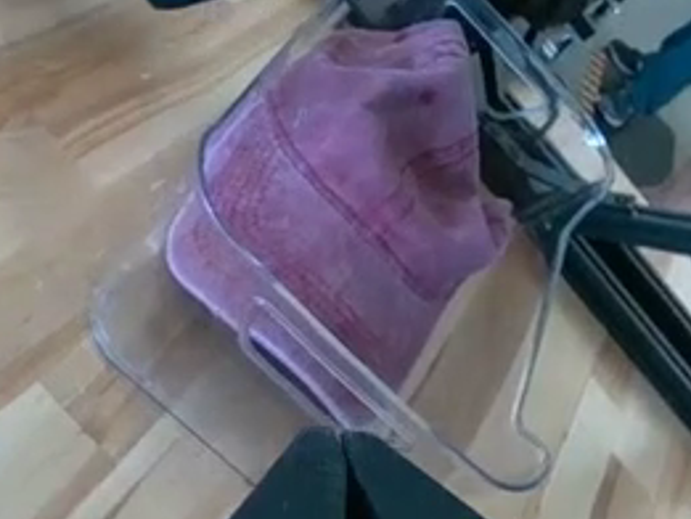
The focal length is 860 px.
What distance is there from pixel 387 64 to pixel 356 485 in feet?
1.15

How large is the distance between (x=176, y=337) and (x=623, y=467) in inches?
12.71

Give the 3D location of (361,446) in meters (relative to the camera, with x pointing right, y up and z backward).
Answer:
(0.002, -0.022, -0.100)

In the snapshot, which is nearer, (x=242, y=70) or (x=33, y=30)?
(x=33, y=30)

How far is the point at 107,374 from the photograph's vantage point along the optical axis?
1.103 ft

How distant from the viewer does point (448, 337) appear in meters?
0.49

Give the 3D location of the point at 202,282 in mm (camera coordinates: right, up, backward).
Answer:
(-60, -10, -351)

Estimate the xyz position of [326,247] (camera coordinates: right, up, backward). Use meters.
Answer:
(-0.009, 0.004, -0.368)

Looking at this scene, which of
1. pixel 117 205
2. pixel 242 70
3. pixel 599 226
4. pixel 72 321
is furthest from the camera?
pixel 599 226

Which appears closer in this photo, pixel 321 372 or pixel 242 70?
pixel 321 372

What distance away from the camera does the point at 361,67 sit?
1.355 ft

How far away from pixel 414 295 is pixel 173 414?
12.5 centimetres

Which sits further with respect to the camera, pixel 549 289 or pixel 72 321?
pixel 549 289

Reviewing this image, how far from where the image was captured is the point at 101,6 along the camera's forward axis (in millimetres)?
434

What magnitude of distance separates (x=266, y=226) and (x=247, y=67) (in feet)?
0.52

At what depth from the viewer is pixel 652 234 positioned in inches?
22.27

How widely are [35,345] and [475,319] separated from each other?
27.9cm

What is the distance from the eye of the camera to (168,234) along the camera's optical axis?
39.0cm

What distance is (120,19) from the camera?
439 mm

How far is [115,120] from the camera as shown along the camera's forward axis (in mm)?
404

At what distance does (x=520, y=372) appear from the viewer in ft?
1.73

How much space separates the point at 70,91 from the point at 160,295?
0.11m

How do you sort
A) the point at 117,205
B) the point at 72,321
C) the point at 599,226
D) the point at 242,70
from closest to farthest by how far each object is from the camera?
1. the point at 72,321
2. the point at 117,205
3. the point at 242,70
4. the point at 599,226
